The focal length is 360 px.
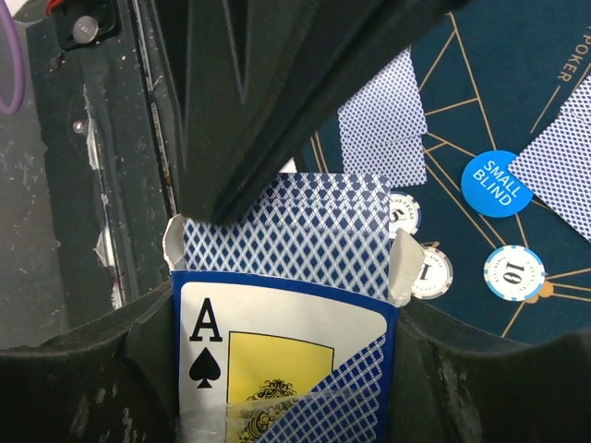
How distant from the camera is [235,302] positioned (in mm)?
102

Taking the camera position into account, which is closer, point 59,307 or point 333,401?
point 333,401

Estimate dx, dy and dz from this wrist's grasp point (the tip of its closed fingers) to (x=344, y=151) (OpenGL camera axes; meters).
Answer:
(0.044, 0.079, -0.149)

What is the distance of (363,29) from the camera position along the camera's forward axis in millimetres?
74

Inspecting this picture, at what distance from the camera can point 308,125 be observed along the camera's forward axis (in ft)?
0.281

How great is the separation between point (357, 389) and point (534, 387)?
61 mm

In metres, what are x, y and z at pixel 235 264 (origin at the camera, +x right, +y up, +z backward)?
(-0.018, -0.011, -0.103)

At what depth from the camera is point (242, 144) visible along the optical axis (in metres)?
0.082

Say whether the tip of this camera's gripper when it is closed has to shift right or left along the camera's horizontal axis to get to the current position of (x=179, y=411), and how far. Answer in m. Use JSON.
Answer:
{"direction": "left", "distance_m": 0.030}

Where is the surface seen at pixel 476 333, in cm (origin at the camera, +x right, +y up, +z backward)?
(3.8, -2.3, -7.6)

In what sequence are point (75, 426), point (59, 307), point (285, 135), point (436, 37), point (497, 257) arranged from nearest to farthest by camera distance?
point (75, 426)
point (285, 135)
point (497, 257)
point (436, 37)
point (59, 307)

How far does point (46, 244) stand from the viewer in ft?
1.180

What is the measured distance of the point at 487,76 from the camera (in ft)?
0.914

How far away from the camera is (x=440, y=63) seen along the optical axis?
0.287m

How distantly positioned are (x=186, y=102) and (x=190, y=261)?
0.145ft

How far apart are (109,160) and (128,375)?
32.9 centimetres

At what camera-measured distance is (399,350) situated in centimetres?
8.9

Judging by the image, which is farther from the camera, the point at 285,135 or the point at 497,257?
the point at 497,257

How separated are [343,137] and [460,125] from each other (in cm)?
9.1

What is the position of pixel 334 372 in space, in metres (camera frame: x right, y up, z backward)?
(0.010, -0.041, -0.099)

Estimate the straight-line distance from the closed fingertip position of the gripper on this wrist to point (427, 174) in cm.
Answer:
18.0

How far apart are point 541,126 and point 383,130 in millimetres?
116

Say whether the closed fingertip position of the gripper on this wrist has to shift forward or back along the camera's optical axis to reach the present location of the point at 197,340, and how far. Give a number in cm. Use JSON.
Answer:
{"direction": "back", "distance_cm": 4.5}

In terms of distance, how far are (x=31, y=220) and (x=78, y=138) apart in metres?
0.097

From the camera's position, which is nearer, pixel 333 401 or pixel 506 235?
pixel 333 401

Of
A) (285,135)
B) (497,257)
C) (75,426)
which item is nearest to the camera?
(75,426)

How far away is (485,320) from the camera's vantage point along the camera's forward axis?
0.862 feet
